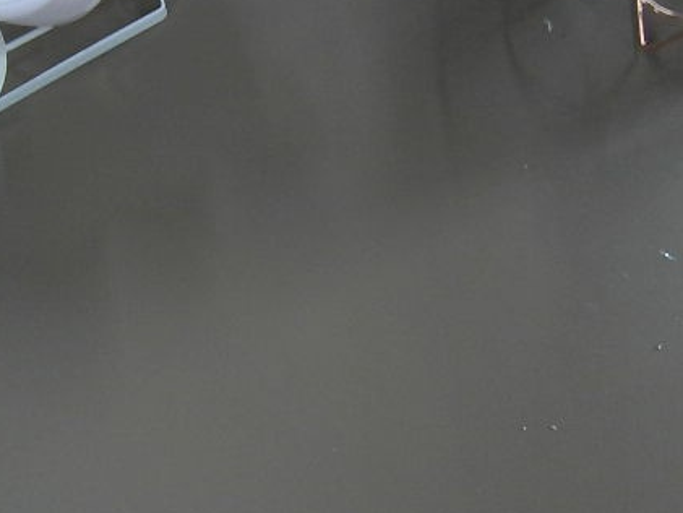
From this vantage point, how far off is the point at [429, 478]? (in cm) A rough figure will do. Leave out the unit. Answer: 44
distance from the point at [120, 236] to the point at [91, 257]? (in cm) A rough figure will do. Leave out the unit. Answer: 2
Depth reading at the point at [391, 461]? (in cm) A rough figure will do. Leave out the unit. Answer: 44
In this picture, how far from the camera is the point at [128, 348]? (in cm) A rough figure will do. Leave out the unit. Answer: 42
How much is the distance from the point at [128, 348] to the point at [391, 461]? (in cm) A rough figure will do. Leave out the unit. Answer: 16
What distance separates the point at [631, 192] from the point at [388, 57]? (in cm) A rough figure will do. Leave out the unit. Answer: 17
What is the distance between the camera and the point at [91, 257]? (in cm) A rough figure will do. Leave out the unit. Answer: 42
